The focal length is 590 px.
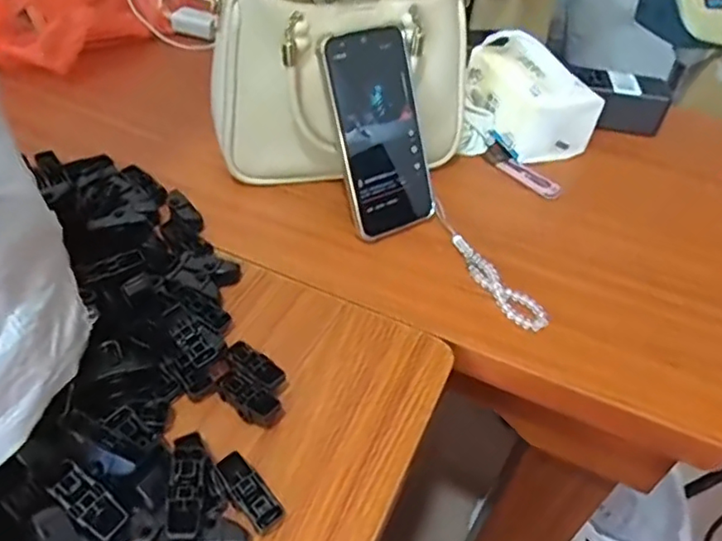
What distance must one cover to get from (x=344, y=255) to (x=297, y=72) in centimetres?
15.3

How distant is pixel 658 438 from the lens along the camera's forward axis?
0.42 meters

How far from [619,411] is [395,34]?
33.8 cm

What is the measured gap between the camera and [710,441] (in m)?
0.40

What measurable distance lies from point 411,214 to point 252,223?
5.51 inches

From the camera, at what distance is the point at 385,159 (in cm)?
50.3

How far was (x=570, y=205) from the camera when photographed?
57.3 centimetres

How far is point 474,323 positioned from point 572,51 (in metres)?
1.51

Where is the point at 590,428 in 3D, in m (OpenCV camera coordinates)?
(0.173, 0.120, 0.447)

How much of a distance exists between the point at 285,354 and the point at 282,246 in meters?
0.11

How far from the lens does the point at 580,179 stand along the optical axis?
602 millimetres

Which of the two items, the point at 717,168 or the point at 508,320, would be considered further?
the point at 717,168

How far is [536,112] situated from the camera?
59.9 centimetres

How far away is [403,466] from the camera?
370 mm

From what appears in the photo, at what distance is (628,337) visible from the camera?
1.518ft

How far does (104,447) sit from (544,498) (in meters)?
0.45

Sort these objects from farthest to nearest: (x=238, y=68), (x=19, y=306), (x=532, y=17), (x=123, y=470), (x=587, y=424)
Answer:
(x=532, y=17) → (x=238, y=68) → (x=587, y=424) → (x=123, y=470) → (x=19, y=306)

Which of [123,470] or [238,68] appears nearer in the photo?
[123,470]

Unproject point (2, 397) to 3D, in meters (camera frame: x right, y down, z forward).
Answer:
(-0.163, 0.058, 0.270)

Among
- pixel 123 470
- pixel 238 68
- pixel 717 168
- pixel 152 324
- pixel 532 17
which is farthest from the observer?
pixel 532 17

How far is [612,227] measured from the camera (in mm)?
558

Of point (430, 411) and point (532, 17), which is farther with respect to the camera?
point (532, 17)

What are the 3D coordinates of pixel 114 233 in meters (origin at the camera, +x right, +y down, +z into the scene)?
(-0.187, -0.028, 0.450)
